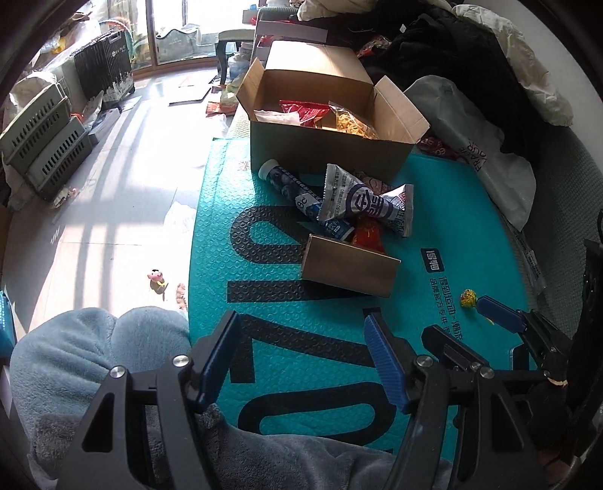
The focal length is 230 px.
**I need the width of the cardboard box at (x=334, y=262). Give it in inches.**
1.7

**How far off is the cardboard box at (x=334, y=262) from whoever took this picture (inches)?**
8.9

